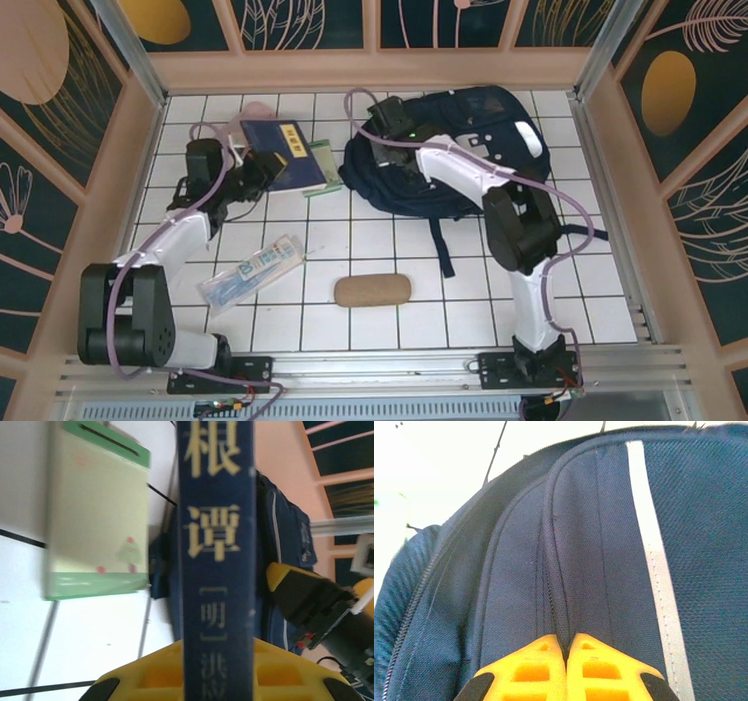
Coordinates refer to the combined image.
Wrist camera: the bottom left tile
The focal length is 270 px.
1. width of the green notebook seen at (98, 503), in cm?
8.9 centimeters.
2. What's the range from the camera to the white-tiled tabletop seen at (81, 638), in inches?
8.6 inches.
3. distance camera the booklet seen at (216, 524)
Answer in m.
0.050 meters.
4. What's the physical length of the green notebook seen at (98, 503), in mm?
145 millimeters.
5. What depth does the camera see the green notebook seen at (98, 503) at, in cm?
22.0 centimeters.
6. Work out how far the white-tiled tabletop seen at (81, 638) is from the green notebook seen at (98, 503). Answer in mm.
112 millimeters.
